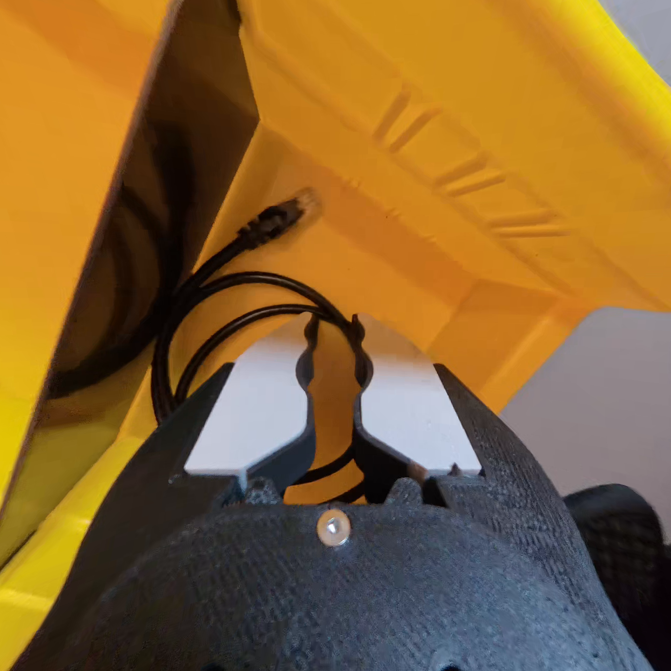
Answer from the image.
<question>How far away from the viewer does point (80, 113) sit?
1. 5.2 centimetres
2. 11.3 centimetres</question>
<answer>2.</answer>
<question>distance camera point (488, 450)
1. 2.2 centimetres
2. 6.7 centimetres
3. 3.8 centimetres</question>
<answer>2.</answer>
<question>Relative to the camera, is point (228, 1) nearer than point (52, 542)?
1. No
2. Yes</question>
<answer>2.</answer>
<question>What distance separates point (114, 272) from the camera?
1. 7.9 centimetres
2. 5.0 centimetres</question>
<answer>1.</answer>
<question>What's the distance to point (590, 111) from the camera position?
1. 2.5 centimetres
2. 4.5 centimetres</question>
<answer>2.</answer>
<question>Find the distance between point (214, 581) and the camera.
1. 7.4 centimetres
2. 4.3 centimetres</question>
<answer>2.</answer>
<question>I want to know how far point (590, 111) is from point (114, 272).
1. 18.0 centimetres
2. 11.0 centimetres
3. 6.7 centimetres
4. 4.1 centimetres</question>
<answer>2.</answer>
